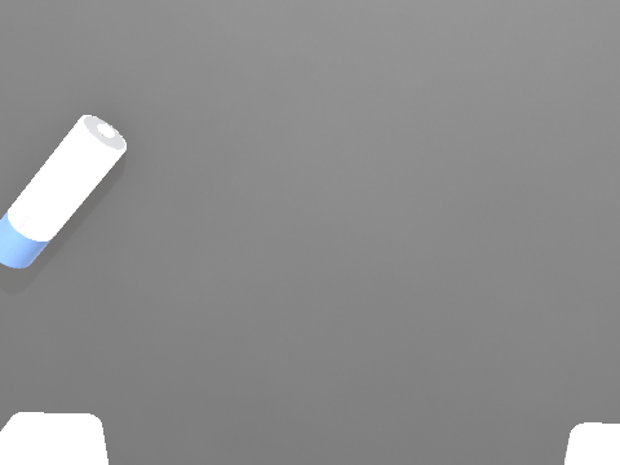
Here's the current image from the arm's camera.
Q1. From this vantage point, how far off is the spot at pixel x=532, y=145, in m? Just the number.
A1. 0.163

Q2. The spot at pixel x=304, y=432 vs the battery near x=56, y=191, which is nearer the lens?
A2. battery near x=56, y=191

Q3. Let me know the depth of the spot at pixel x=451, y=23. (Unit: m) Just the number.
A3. 0.154

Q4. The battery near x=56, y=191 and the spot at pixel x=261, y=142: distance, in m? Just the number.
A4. 0.058

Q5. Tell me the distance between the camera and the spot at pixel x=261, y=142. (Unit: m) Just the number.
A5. 0.170

